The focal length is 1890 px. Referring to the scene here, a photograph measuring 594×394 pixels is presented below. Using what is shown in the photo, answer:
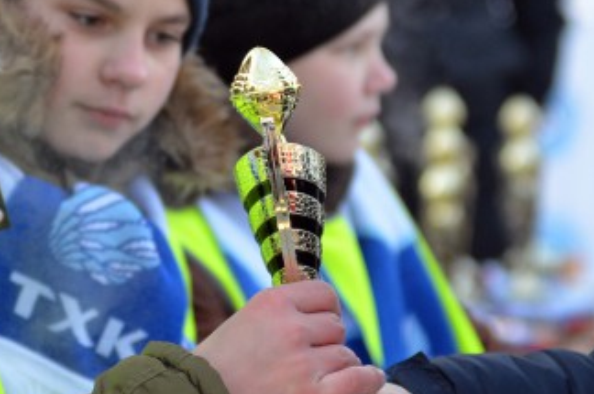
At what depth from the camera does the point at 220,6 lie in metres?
3.43

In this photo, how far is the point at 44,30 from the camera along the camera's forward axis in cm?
286

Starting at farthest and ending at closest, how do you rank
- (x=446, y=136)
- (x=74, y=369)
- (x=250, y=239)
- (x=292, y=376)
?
(x=446, y=136) → (x=250, y=239) → (x=74, y=369) → (x=292, y=376)

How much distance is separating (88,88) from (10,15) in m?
0.17

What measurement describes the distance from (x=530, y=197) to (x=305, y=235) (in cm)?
560

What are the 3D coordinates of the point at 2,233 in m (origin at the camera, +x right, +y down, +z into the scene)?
(-0.41, 0.05, 2.60)

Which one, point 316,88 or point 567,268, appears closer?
point 316,88

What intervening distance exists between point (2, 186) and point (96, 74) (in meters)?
0.27

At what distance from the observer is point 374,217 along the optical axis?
371 centimetres

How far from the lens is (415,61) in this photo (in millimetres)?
7283

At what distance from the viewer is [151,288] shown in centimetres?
272

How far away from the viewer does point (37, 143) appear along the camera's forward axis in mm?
2845

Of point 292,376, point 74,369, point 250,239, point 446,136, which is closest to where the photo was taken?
point 292,376

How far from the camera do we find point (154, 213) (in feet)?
9.86

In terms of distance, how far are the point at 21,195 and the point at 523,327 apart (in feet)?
10.2

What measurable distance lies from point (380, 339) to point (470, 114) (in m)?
4.08

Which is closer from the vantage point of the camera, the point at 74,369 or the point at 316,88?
the point at 74,369

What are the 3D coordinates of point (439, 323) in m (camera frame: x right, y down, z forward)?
(0.27, 0.24, 3.68)

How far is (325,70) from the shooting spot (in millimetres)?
3478

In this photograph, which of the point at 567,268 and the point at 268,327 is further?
the point at 567,268

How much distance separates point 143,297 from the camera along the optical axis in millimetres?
2708

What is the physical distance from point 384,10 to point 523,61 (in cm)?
399

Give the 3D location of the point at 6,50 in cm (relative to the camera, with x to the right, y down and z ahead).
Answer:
(-44, -22, 283)
